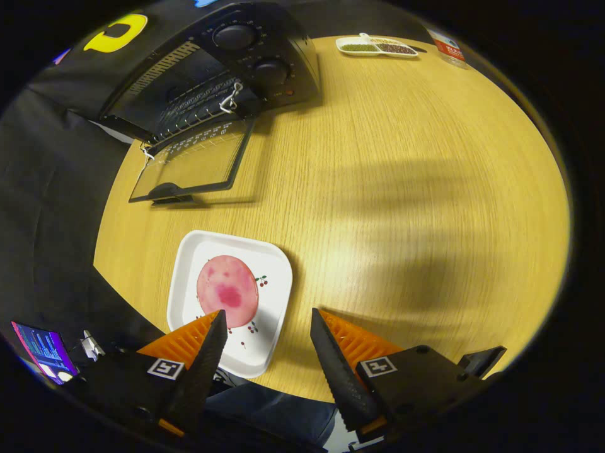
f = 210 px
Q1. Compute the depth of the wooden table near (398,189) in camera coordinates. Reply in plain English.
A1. The wooden table near (398,189) has a depth from the camera of 15.6 cm.

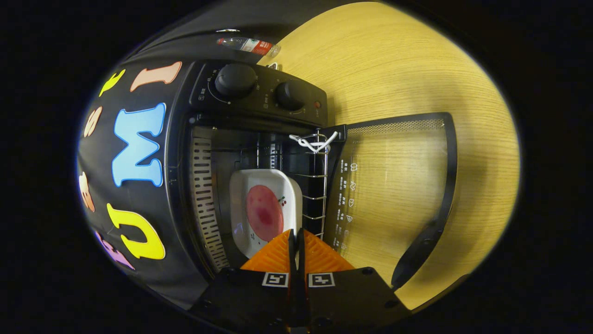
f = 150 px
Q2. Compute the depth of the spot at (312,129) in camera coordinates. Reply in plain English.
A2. The spot at (312,129) has a depth from the camera of 17.4 cm.

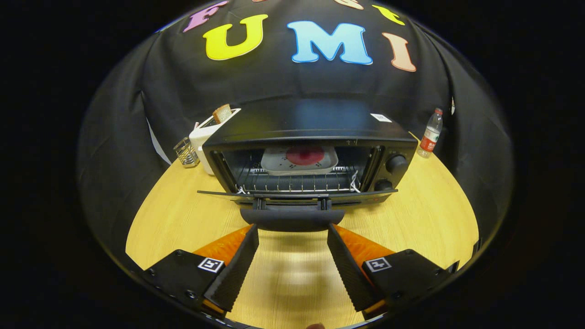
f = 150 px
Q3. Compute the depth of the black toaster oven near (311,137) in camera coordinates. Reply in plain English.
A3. The black toaster oven near (311,137) has a depth from the camera of 16.8 cm.

